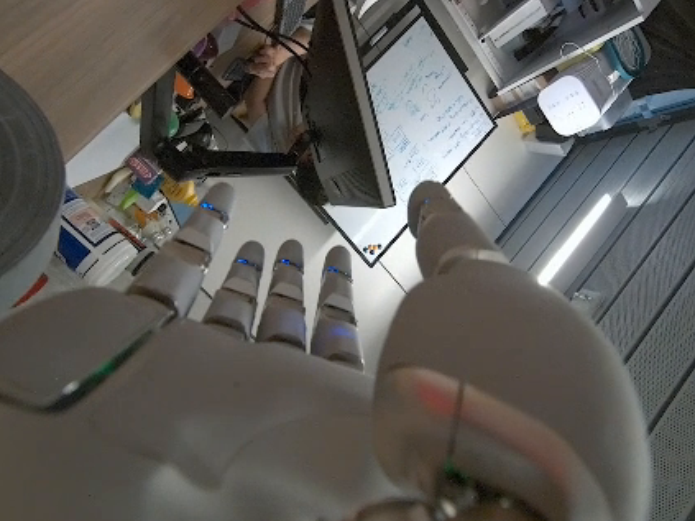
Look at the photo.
### Give the depth of the spot at <120, 265> relative to the camera. Give it in meters.
approx. 0.7 m

### Depth to the spot at <508, 125>, please. Give it in meters.
approx. 2.6 m

### Please compute the straight-line distance between the spot at <120, 265> and the spot at <562, 258>. Give it in meters.
approx. 1.9 m

